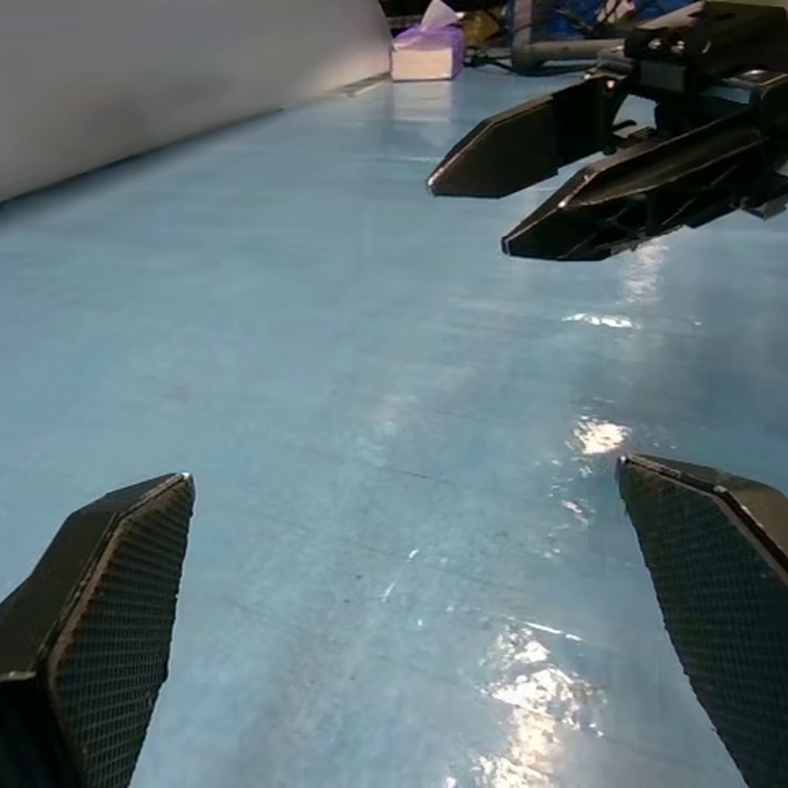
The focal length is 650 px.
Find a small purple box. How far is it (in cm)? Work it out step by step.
Location: (430, 51)
Edge pixels: (393, 41), (463, 41)
Size in pixels = 463 - 393 = 70 px
Physical size ≈ 10.0 cm
Depth = focal length × physical size / size in pixels = 650 × 10.0 / 70 = 92.9 cm
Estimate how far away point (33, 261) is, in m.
0.431
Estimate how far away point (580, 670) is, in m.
0.154
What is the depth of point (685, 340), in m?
0.276
